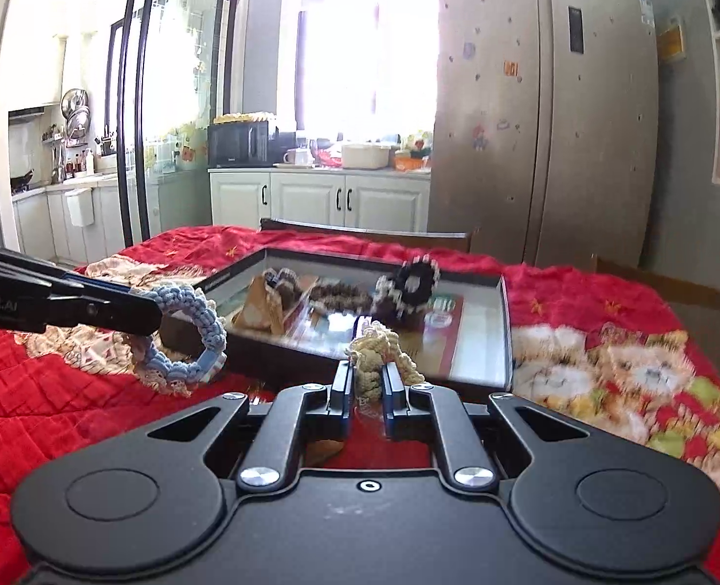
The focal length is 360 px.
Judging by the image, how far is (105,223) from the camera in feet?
7.414

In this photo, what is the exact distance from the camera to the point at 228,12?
6.045ft

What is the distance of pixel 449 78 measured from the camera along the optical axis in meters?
1.154

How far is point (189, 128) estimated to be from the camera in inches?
76.95

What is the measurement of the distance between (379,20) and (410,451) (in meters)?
2.434

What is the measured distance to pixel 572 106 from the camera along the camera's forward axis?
104.7 cm

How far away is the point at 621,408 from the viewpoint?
240 millimetres

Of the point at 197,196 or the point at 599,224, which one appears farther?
the point at 197,196

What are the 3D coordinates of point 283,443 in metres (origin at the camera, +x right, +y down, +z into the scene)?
(-0.015, 0.030, 0.067)

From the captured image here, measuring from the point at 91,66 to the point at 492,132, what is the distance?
4076mm

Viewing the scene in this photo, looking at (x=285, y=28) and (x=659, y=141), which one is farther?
(x=285, y=28)

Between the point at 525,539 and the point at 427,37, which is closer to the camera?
the point at 525,539

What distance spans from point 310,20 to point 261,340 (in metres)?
2.529

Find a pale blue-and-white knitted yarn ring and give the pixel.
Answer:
(190, 336)

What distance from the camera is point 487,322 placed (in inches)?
15.04

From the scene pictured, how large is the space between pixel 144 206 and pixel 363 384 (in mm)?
2029

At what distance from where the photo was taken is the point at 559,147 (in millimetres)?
1124

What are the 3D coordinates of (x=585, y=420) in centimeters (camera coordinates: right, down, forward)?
(17.6, 10.2, 23.4)

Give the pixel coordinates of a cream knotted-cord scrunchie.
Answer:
(378,360)
